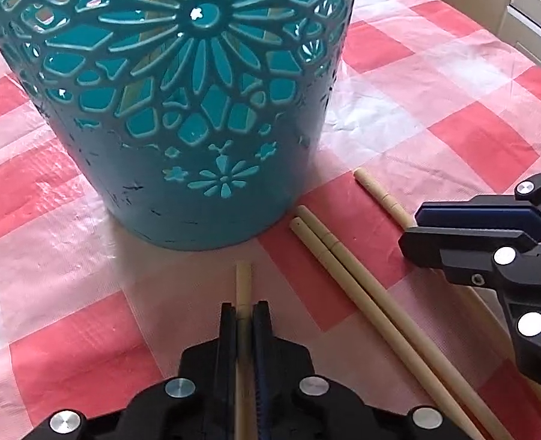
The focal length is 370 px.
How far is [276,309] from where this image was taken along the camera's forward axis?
13.9 cm

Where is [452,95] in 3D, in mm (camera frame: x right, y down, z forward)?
(122, -81, 214)

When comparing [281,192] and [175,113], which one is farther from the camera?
[281,192]

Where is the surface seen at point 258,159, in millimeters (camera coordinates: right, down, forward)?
(-4, -19, 114)

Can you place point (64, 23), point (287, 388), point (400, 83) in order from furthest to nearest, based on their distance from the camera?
1. point (400, 83)
2. point (287, 388)
3. point (64, 23)

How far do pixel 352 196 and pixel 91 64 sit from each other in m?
0.13

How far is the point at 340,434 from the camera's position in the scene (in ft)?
0.20

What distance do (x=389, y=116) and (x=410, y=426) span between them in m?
0.17

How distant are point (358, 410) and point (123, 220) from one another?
0.12 metres

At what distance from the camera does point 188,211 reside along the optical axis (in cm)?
12.6

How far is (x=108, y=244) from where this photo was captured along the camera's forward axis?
15.3cm

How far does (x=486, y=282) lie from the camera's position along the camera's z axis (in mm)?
110

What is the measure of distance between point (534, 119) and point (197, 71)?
24.0 cm

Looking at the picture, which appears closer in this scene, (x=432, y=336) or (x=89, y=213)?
(x=432, y=336)

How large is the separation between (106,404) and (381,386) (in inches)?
4.03

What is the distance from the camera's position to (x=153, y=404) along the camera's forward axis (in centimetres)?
6.9

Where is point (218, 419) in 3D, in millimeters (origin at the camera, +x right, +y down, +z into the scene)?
(-10, 43, 71)

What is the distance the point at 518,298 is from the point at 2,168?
0.26m

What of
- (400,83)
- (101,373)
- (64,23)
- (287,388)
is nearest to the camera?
(64,23)

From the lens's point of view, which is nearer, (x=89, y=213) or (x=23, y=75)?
(x=23, y=75)

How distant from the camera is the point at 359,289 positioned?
0.14 m

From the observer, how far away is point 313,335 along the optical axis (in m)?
0.13

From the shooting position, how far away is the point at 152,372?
0.409 feet
